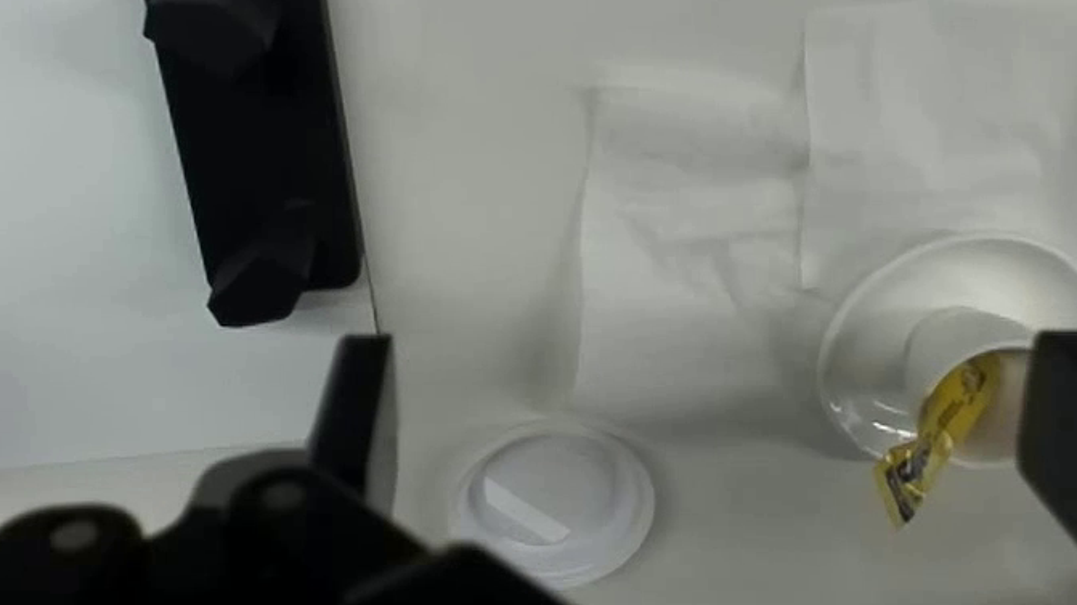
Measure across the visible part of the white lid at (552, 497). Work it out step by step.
True size ~ 8.8 cm
Opposite edges: (480, 459), (641, 544)
Size in the image = sqrt((641 - 480)**2 + (544 - 459)**2) = 182 px
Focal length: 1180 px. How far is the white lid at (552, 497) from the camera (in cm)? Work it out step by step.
Distance from the camera = focal length * true size / size in the image = 1180 * 8.8 / 182 = 57.1 cm
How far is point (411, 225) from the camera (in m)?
0.477
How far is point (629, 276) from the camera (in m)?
0.489
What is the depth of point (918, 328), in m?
0.496
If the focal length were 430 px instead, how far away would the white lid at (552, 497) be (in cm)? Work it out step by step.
Distance from the camera = focal length * true size / size in the image = 430 * 8.8 / 182 = 20.8 cm
